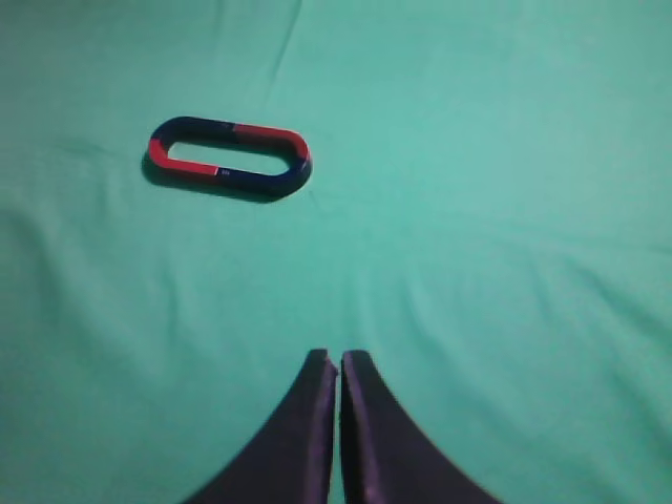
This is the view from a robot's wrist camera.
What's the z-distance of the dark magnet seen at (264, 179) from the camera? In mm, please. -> 460 mm
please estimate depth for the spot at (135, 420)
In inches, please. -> 14.8 in
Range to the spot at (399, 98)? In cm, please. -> 49.8 cm
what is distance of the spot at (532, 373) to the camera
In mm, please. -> 395 mm
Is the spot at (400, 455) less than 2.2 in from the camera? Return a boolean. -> False
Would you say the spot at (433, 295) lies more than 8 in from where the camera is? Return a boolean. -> True
